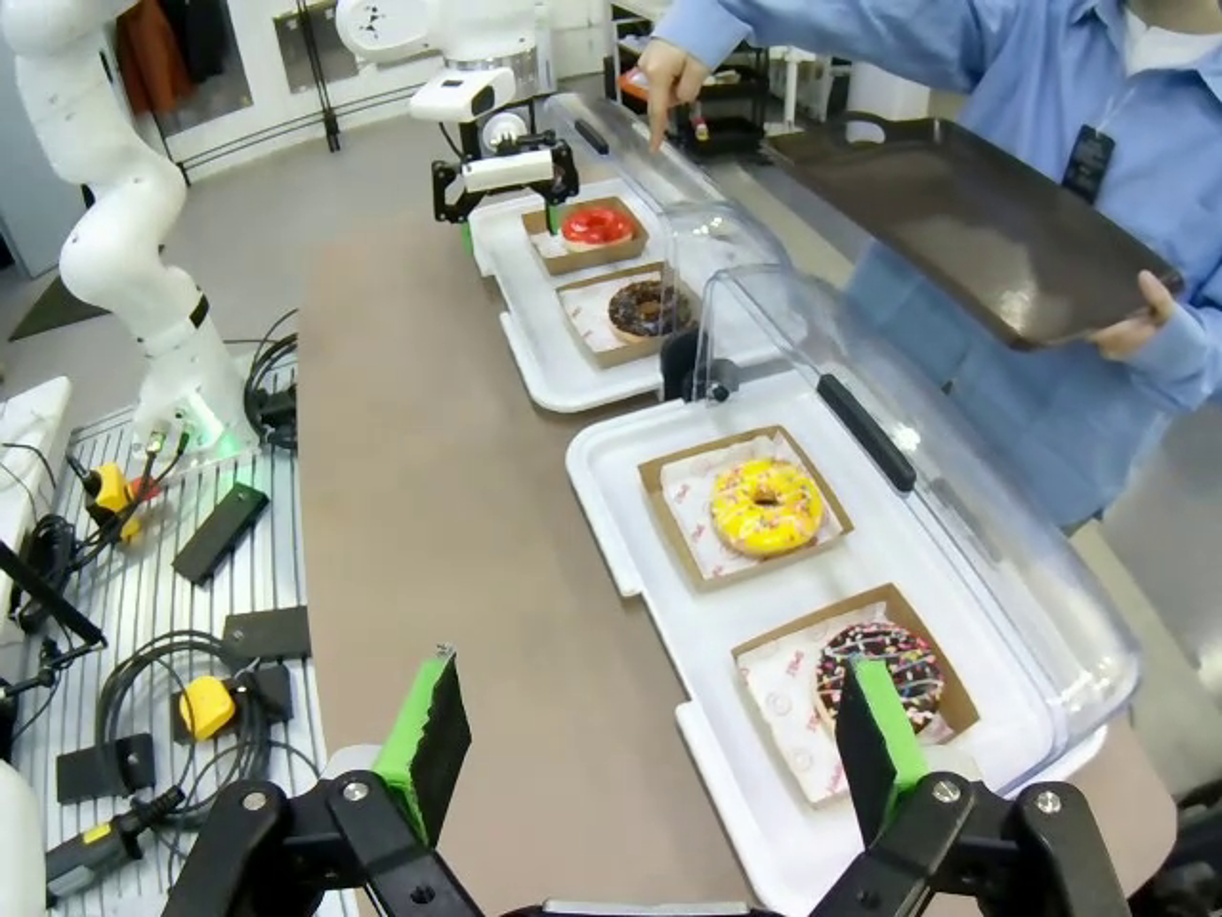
If a gripper meant to grasp the leftmost of the sprinkled donut located at 884,640 or the red donut located at 592,228 in the image slipped onto the other one, which did it end up grasping? The sprinkled donut
If the camera photo were rotated 180 degrees, which side of the red donut located at 592,228 would the sprinkled donut located at 884,640 appear on: right or left? Left
If the arm drove the camera straight at either of the sprinkled donut located at 884,640 or the red donut located at 592,228 at the same speed, which would leave less time to stop before impact? The sprinkled donut
